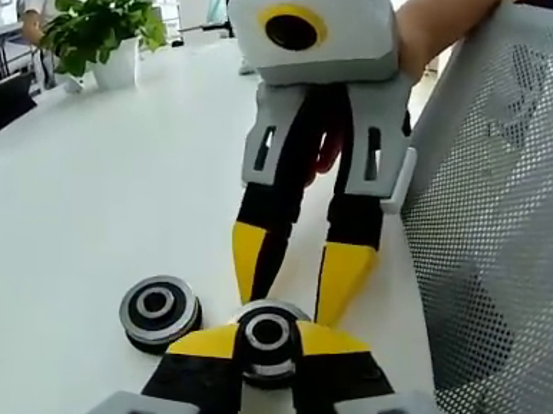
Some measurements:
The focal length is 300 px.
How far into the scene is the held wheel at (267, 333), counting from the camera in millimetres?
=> 122
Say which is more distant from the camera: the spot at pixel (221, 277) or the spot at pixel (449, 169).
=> spot at pixel (449, 169)
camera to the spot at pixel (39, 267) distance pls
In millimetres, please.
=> 180
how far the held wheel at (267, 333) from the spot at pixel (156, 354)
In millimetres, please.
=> 62
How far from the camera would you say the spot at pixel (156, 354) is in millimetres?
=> 134
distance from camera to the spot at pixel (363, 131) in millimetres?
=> 139
